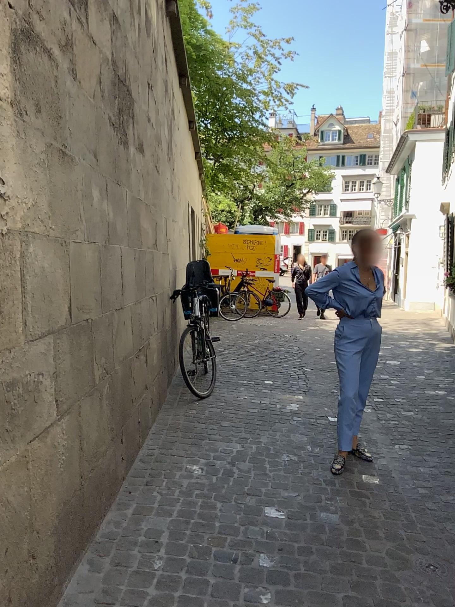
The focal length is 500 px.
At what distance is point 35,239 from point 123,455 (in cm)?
169

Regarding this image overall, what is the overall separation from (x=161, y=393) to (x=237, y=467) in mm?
1549

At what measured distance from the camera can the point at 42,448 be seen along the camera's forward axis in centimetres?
176

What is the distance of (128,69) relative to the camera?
323 cm

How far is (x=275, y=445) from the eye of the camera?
3.61 metres

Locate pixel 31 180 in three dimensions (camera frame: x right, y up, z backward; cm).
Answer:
(-65, 40, -165)

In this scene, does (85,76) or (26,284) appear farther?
(85,76)

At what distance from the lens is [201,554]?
2.24m

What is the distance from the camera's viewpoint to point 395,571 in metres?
2.21

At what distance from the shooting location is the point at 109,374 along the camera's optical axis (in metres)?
2.69

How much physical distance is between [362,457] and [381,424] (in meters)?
0.91

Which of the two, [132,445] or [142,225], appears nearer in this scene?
[132,445]

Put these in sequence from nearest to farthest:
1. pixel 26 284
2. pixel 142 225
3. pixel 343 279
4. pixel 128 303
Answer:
pixel 26 284 → pixel 128 303 → pixel 343 279 → pixel 142 225

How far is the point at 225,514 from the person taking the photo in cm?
260

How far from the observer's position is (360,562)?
7.39ft

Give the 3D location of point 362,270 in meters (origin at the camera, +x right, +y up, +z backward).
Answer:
(0.91, 0.21, -3.43)

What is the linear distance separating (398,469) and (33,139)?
294 cm

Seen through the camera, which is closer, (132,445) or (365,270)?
(132,445)

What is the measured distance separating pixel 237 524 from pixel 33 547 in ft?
3.66

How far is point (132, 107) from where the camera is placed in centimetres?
334

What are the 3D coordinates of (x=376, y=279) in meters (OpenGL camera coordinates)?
(1.02, 0.15, -3.47)

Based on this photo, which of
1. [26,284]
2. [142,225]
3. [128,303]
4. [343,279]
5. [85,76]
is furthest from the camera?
[142,225]

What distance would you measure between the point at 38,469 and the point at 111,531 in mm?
847
